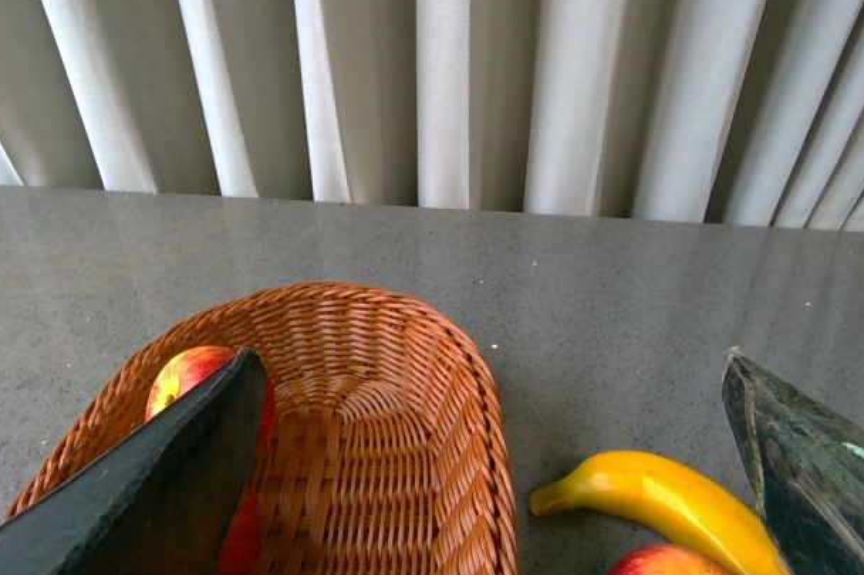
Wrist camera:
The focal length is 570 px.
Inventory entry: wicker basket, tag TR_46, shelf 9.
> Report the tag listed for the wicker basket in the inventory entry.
The wicker basket's tag is TR_46.
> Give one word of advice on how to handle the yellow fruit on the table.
Gently
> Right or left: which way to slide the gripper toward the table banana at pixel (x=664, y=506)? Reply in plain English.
Looks like right.
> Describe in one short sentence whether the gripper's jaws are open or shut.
The gripper's jaws are wide open.
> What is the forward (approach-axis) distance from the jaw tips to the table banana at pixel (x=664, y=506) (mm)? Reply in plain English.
About 126 mm, forward only.
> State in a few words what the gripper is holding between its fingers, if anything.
Nothing between the fingers
